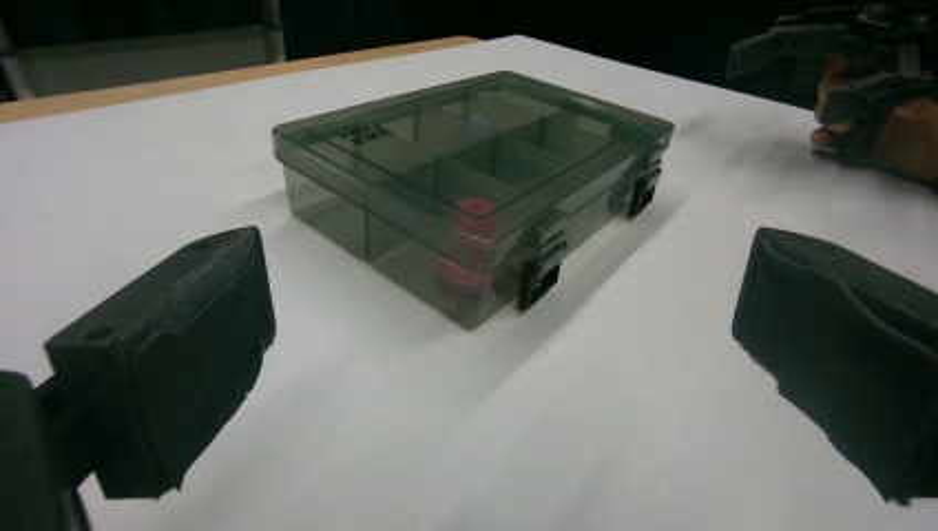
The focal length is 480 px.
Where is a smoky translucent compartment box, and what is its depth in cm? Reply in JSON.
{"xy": [461, 178], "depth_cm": 22.5}
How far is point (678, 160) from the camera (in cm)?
37.5
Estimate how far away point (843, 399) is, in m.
0.07
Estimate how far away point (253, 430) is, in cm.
15.1
